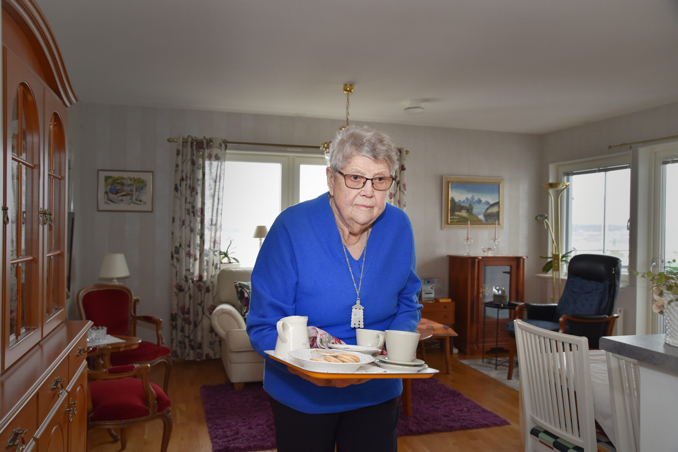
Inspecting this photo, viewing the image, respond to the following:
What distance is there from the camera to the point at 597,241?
17.8ft

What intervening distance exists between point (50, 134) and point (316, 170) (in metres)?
3.63

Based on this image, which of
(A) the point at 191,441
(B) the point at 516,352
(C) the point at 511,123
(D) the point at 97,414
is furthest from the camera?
(C) the point at 511,123

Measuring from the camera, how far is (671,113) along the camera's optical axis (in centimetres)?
448

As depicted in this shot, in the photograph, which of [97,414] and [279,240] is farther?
[97,414]

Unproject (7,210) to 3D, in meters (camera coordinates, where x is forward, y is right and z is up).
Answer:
(1.38, -0.94, 0.04)

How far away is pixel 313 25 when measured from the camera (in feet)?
9.40

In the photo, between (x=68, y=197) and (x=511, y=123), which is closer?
(x=68, y=197)

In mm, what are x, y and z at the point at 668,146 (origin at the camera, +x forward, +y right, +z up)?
(4566, 3105, 753)

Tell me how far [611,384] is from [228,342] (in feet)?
10.1

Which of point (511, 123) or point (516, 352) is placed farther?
point (511, 123)

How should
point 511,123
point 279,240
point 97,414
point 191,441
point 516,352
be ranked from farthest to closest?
point 511,123 → point 516,352 → point 191,441 → point 97,414 → point 279,240

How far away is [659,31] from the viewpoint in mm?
2916

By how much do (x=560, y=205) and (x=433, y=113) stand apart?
2140 millimetres

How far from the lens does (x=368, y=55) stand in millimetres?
3352

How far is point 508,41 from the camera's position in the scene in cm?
308

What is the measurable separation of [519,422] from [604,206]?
3.16 metres

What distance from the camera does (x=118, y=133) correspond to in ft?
15.7

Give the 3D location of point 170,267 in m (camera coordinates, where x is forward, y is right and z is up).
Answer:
(4.85, -1.68, -0.42)

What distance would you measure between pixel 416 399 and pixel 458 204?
2.74 meters

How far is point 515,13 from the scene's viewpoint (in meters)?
2.68

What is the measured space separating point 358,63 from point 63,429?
2.85m

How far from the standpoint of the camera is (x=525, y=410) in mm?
2113
